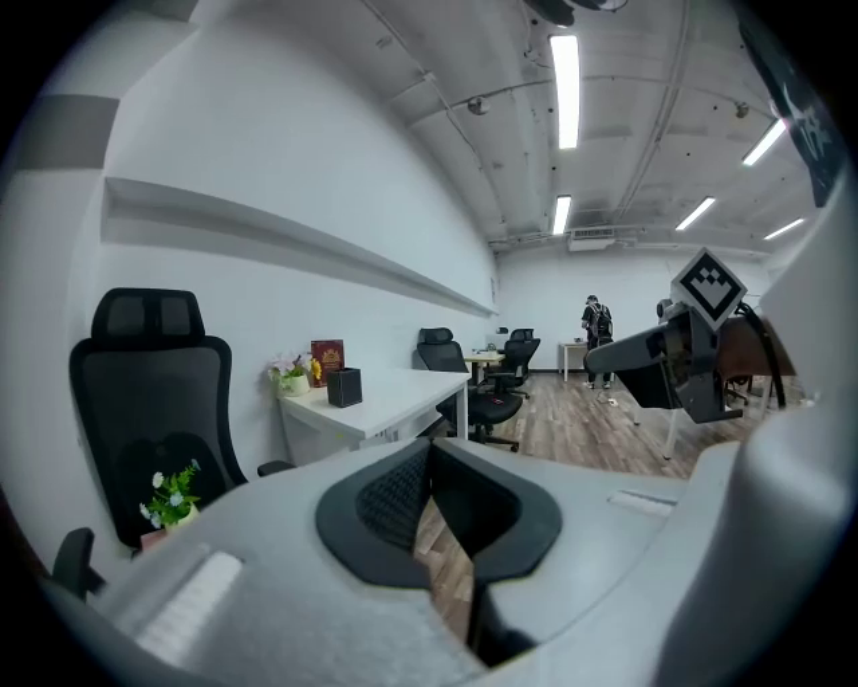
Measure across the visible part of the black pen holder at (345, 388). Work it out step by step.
Physical span ≈ 11.4 cm
Edge pixels: (327, 387), (361, 387)
Span in the image = 361 - 327 = 34 px
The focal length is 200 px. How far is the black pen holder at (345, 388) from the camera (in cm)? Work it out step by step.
Distance from the camera = focal length * physical span / span in the image = 200 * 11.4 / 34 = 67.1 cm
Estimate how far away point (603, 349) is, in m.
0.174
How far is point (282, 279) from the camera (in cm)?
78.8
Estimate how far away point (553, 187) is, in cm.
277.3
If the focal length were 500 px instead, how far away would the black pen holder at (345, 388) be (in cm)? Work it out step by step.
Distance from the camera = focal length * physical span / span in the image = 500 * 11.4 / 34 = 167.6 cm
